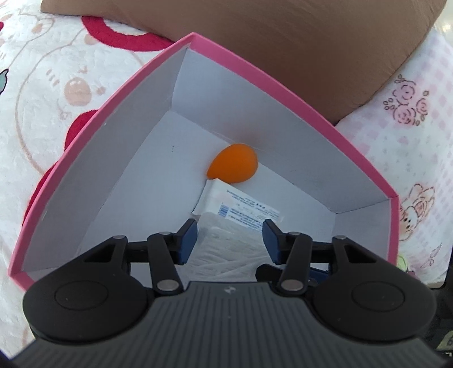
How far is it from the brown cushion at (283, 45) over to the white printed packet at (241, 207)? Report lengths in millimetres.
About 203 mm.

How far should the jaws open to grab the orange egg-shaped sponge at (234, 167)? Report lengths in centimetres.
Looks like 4.5 cm.

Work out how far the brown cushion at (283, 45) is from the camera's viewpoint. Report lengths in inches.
Around 8.8 in.

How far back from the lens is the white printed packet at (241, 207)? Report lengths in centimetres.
That's 20.0 cm.

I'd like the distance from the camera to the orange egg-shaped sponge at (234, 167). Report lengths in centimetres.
It's 20.4 cm away.

